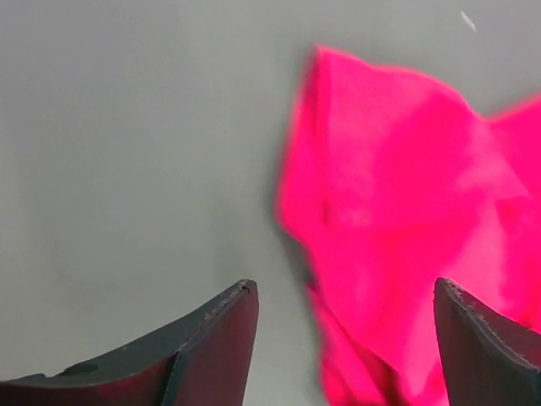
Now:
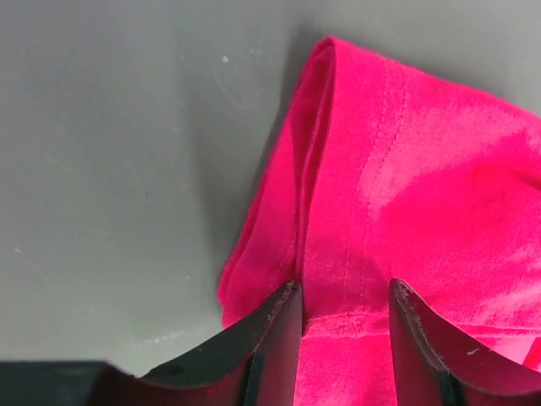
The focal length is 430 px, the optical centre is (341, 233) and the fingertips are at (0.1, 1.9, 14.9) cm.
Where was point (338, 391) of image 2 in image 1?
[364, 279]
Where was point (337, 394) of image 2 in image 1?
[363, 282]
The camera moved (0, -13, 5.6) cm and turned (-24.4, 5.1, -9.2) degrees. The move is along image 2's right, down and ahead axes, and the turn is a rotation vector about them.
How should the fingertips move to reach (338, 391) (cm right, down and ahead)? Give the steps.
Match in image 1: (364, 279)
Lens distortion: small
Corrected for the turn = (364, 279) rotated by (24.4, -5.1, 9.2) degrees = (333, 92)
Shift in y = 92 - 391 = -299 px
Pixels from centre = 92 - 233 = -141 px
Depth = (focal length × move down - pixels from centre × move ahead) / shift = (430 × (-13) - (-141) × 5.6) / (-299) = (-5590 - (-789.6)) / (-299) = -4800.4 / (-299) = 16.1 cm
Right of the camera = (x - centre x) × depth / focal length = (338 - 341) × 16.1 / 430 = -0.1 cm
Down from the camera = (y - centre y) × depth / focal length = (391 - 233) × 16.1 / 430 = 5.9 cm
From the fingertips = (right, down, depth) - fingertips = (-0.1, 5.9, 16.1) - (0.1, 1.9, 14.9) = (-0.2, 4.0, 1.2) cm
Between the fingers? no
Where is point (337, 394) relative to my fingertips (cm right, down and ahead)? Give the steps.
Match in image 1: (363, 282)
Lens distortion: small
Corrected for the turn = (363, 282) rotated by (24.4, -5.1, 9.2) degrees = (331, 95)
Shift in y = 95 - 394 = -299 px
Pixels from centre = 95 - 233 = -138 px
Depth = (focal length × move down - pixels from centre × move ahead) / shift = (430 × (-13) - (-138) × 5.6) / (-299) = (-5590 - (-772.8)) / (-299) = -4817.2 / (-299) = 16.1 cm
Right of the camera = (x - centre x) × depth / focal length = (337 - 341) × 16.1 / 430 = -0.1 cm
Down from the camera = (y - centre y) × depth / focal length = (394 - 233) × 16.1 / 430 = 6.0 cm
From the fingertips = (right, down, depth) - fingertips = (-0.1, 6.0, 16.1) - (0.1, 1.9, 14.9) = (-0.2, 4.1, 1.2) cm
Between the fingers? no
